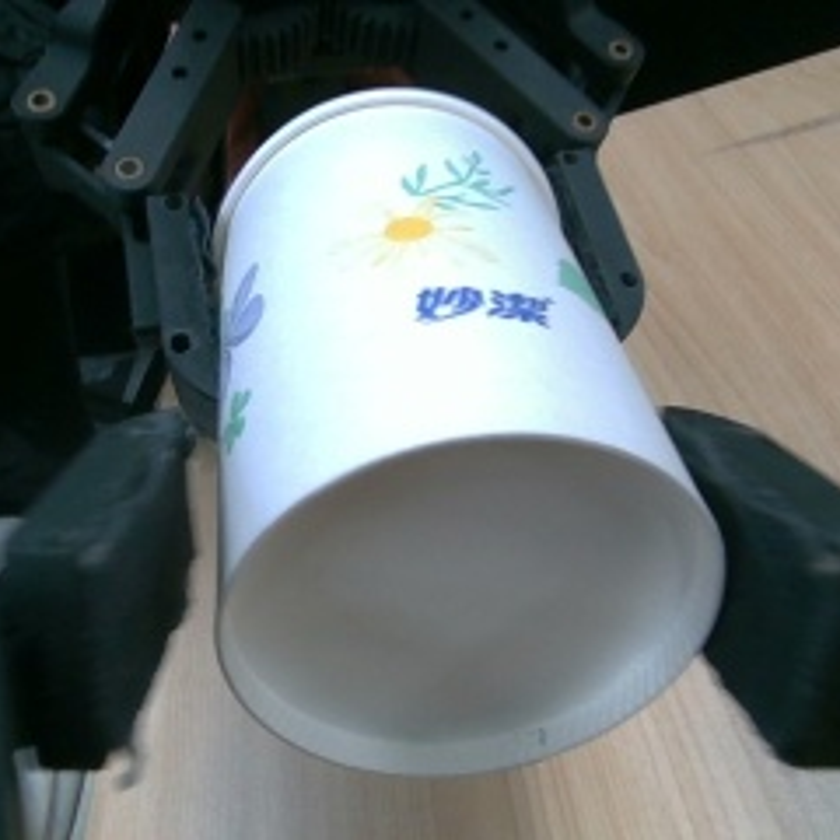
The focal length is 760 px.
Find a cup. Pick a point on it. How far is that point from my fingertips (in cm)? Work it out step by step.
Where the fingertips would meet: at (418, 463), depth ~ 11.2 cm
Cup: at (470, 540), depth ~ 7.2 cm
Ahead = object depth - fingertip depth = 7.2 - 11.2 = -4.0 cm
Right of the fingertips ~ 0.2 cm
Down from the fingertips ~ 0.5 cm
Straight-line distance = sqrt(ahead**2 + right**2 + down**2) = sqrt((-4.0)**2 + 0.2**2 + 0.5**2) = 4.0 cm
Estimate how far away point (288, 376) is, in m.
0.08
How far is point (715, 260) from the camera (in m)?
0.34
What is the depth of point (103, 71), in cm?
14.1
